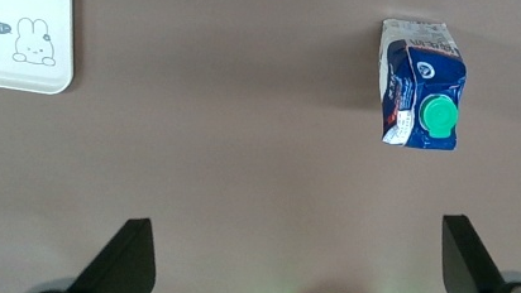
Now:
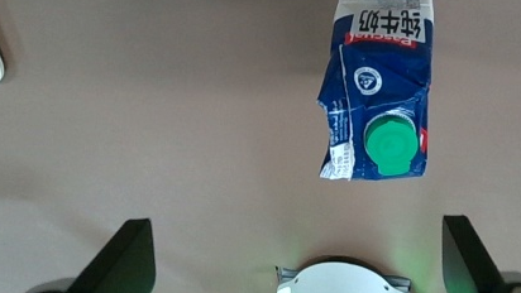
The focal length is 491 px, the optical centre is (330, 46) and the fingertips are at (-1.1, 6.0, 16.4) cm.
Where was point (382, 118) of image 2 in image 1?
[434, 96]
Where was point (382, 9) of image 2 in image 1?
[423, 39]
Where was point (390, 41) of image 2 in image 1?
[436, 51]
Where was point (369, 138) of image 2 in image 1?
[425, 107]
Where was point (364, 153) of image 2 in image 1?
[420, 120]
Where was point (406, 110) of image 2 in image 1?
[449, 93]
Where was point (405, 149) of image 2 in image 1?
[449, 119]
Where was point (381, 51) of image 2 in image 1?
[432, 55]
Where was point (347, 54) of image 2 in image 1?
[411, 52]
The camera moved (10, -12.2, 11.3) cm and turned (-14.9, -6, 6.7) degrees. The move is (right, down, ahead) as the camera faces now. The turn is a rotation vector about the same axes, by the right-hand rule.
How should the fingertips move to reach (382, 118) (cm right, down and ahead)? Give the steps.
Same point in image 1: (434, 96)
Lens distortion: small
With the camera's turn undone = (434, 96) rotated by (14.9, 6, -6.7) degrees = (488, -49)
Disparity in y = -49 - 118 = -167 px
Pixels from centre = -49 - 46 = -95 px
Depth = (focal length * move down - pixels from centre * move ahead) / disparity = (491 * (-12.2) - (-95) * 11.3) / (-167) = (-5990.2 - (-1073.5)) / (-167) = -4916.7 / (-167) = 29.4 cm
Right of the camera = (x - centre x) * depth / focal length = (382 - 330) * 29.4 / 491 = 3.1 cm
Down from the camera = (y - centre y) * depth / focal length = (118 - 46) * 29.4 / 491 = 4.3 cm
Offset = (right, down, depth) - fingertips = (3.1, 4.3, 29.4) - (-1.1, 6.0, 16.4) = (4.2, -1.7, 13.0) cm
If I closed now, would that point be between the fingertips? no
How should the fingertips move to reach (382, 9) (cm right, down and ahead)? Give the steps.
Same point in image 1: (423, 39)
Lens distortion: small
With the camera's turn undone = (423, 39) rotated by (14.9, 6, -6.7) degrees = (474, -109)
Disparity in y = -109 - 9 = -118 px
Pixels from centre = -109 - 46 = -155 px
Depth = (focal length * move down - pixels from centre * move ahead) / disparity = (491 * (-12.2) - (-155) * 11.3) / (-118) = (-5990.2 - (-1751.5)) / (-118) = -4238.7 / (-118) = 35.9 cm
Right of the camera = (x - centre x) * depth / focal length = (382 - 330) * 35.9 / 491 = 3.8 cm
Down from the camera = (y - centre y) * depth / focal length = (9 - 46) * 35.9 / 491 = -2.7 cm
Offset = (right, down, depth) - fingertips = (3.8, -2.7, 35.9) - (-1.1, 6.0, 16.4) = (4.9, -8.7, 19.5) cm
If I closed now, would that point be between the fingertips? no
